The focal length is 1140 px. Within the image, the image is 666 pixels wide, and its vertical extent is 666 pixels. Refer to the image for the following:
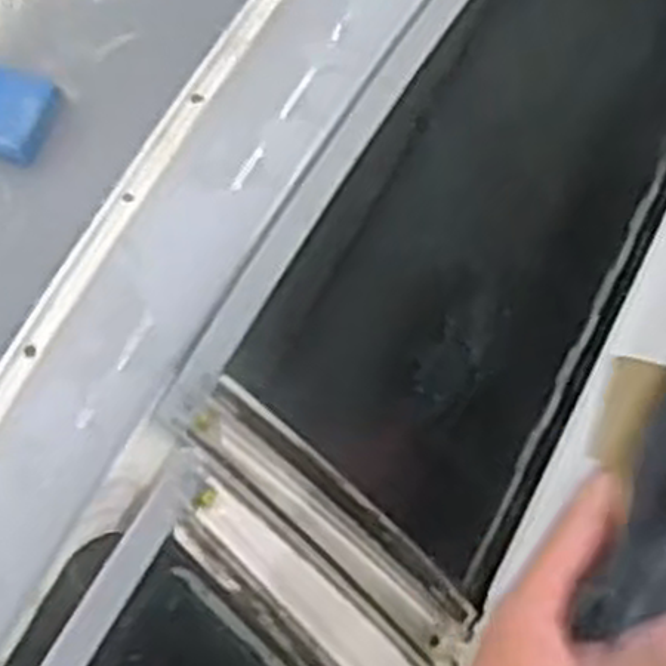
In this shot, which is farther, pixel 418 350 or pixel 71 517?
pixel 418 350

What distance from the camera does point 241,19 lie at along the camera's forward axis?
0.783m

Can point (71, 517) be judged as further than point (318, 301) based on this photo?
No

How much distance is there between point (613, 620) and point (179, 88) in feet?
1.625

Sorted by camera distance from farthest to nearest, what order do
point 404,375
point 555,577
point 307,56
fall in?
point 404,375 > point 307,56 > point 555,577

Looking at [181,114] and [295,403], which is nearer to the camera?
[181,114]

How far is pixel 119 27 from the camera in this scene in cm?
77.9

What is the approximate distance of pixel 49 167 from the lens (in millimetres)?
752

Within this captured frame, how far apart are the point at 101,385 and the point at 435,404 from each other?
67.1cm

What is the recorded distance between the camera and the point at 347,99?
78.7 cm

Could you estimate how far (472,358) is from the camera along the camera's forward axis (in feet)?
4.417

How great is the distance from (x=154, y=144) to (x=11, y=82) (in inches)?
3.77

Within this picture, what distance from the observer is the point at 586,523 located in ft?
1.320

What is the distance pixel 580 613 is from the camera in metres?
0.397

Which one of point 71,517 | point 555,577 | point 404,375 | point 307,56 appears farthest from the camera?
point 404,375

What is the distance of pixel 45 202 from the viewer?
29.20 inches

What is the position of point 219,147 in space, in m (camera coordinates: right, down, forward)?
(-0.072, -0.120, 0.758)

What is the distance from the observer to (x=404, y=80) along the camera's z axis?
2.665ft

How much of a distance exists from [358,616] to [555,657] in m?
0.457

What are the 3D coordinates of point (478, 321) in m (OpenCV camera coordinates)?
(0.177, -0.013, 1.370)

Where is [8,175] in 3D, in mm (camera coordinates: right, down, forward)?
(-202, -99, 749)

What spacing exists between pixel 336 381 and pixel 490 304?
20.8cm
